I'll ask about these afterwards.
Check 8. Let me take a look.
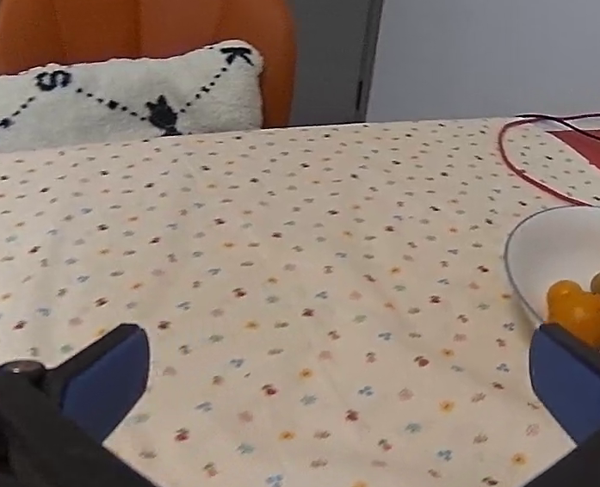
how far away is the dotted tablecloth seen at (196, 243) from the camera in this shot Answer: Approximately 45.4 centimetres.
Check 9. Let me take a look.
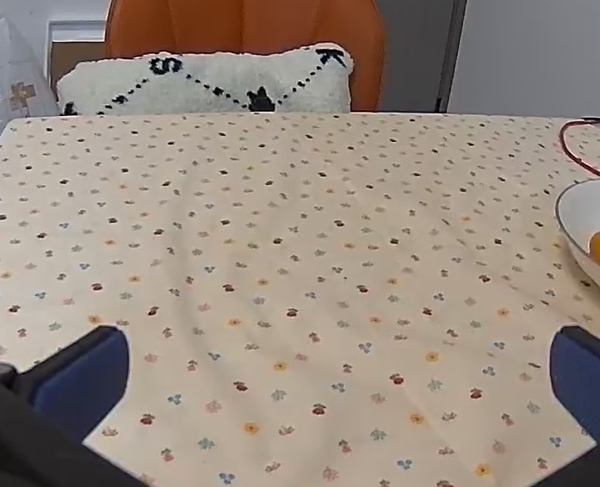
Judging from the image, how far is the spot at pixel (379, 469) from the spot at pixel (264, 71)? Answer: They're about 81.0 centimetres apart.
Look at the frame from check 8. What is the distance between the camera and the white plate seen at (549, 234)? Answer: Its depth is about 44.4 centimetres.
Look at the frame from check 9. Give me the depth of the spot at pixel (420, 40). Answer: That's 212.2 centimetres.
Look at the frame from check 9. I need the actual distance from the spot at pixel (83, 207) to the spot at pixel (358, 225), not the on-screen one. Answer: roughly 21.8 centimetres
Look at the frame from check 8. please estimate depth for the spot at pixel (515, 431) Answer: Maybe 32.0 centimetres.
